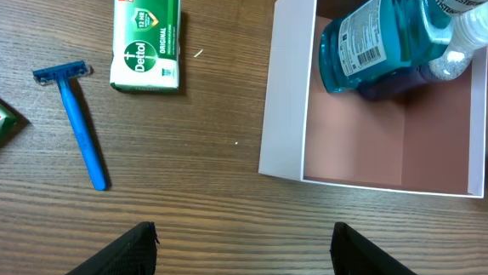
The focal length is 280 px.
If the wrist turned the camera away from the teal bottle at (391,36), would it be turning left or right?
left
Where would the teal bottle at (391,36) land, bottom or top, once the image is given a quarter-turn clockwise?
bottom
